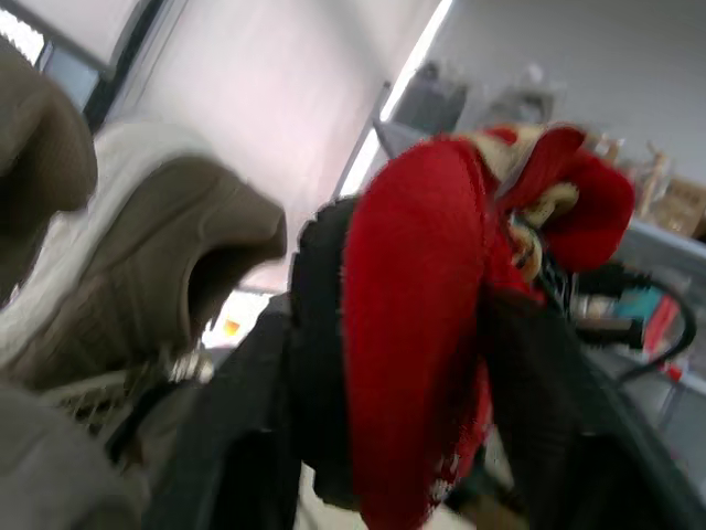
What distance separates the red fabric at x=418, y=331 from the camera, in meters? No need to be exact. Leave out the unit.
0.07
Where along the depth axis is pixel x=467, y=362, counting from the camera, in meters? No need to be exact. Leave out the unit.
0.08
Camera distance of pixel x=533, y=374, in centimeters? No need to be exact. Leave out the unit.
7
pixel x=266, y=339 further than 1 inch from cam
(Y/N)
Y
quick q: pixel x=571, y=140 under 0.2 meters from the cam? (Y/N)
Y
